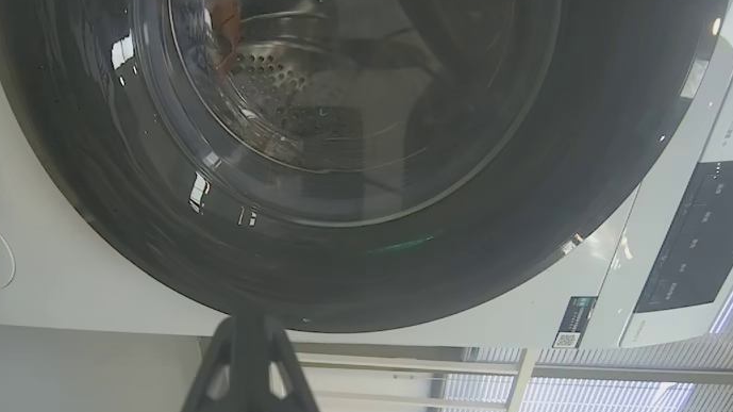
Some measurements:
camera to the spot at pixel (167, 132) distance pls
In inches, please. Round it.
~15 inches

How far away does the spot at pixel (512, 130) sit from the point where this was shot? In inches, please. Round it.
~16 inches

Camera distance of the spot at pixel (137, 71)? In inches, please. Round it.
~14 inches

Which is farther out, the spot at pixel (461, 79) or the spot at pixel (36, 53)?
The spot at pixel (461, 79)

quick check: the spot at pixel (119, 366) or the spot at pixel (407, 76) closer to cam?
The spot at pixel (407, 76)

need distance the spot at pixel (137, 71) to the spot at pixel (167, 132)
In inches, please. Round it.
~2 inches

